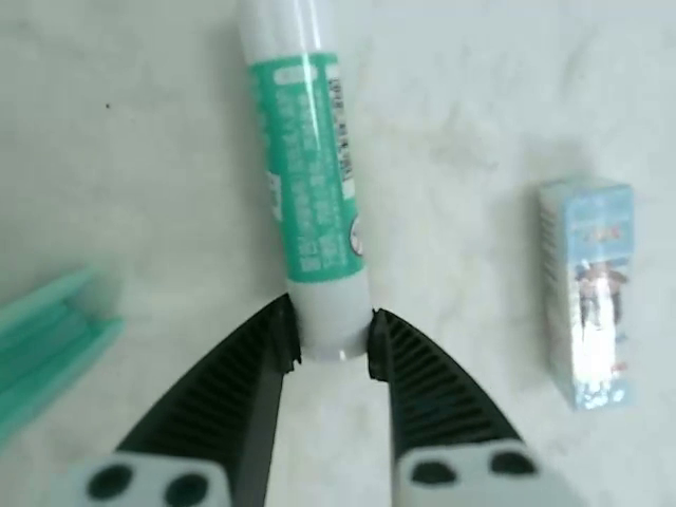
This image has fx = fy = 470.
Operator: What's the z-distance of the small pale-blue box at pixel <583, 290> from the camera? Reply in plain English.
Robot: Close to 4.6 in.
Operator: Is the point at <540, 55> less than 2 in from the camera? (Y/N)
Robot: N
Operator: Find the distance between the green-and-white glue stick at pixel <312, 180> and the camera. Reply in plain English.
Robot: Maybe 4.4 in.
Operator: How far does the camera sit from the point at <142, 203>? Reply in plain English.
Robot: 4.7 in.
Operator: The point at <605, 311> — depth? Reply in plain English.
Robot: I'd estimate 4.6 in.
